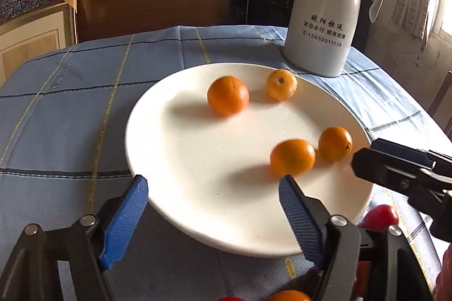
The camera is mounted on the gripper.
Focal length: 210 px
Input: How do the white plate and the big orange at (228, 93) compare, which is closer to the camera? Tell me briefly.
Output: The white plate.
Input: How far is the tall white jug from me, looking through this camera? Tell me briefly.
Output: Looks like 293 mm.
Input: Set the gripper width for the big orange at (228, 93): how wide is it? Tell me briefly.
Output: roughly 46 mm
